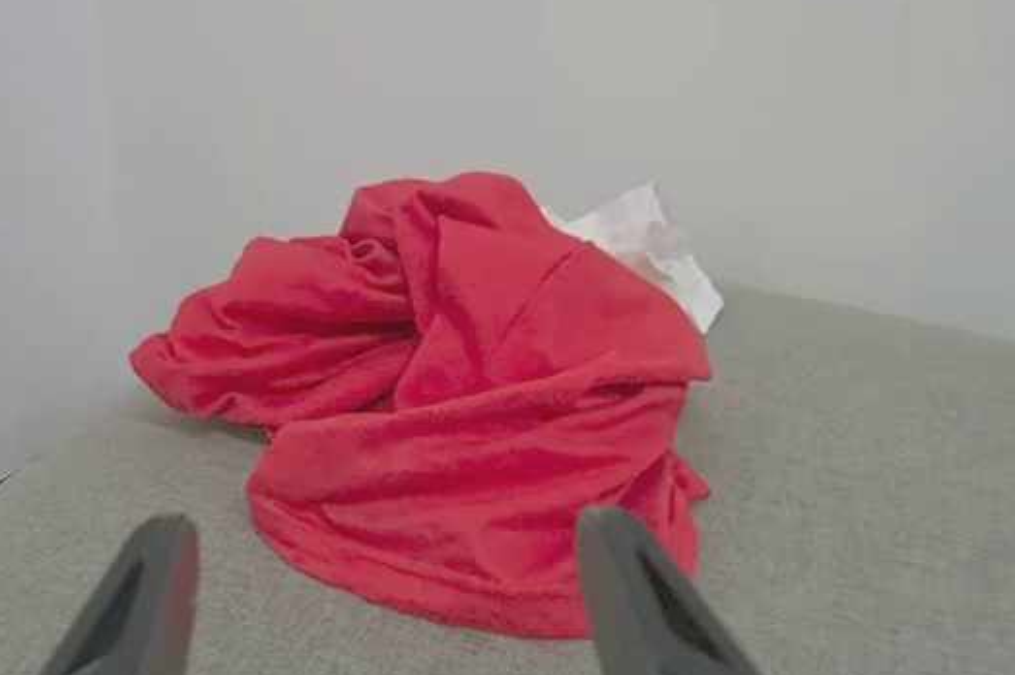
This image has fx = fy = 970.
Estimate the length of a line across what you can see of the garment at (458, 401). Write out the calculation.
Real size ≈ 20.6 cm
Endpoints: (137, 372), (680, 421)
Size in the image = √((680 − 137)² + (421 − 372)²) = 545 px
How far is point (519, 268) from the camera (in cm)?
35.3
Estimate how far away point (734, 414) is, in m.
0.395
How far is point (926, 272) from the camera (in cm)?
68.3
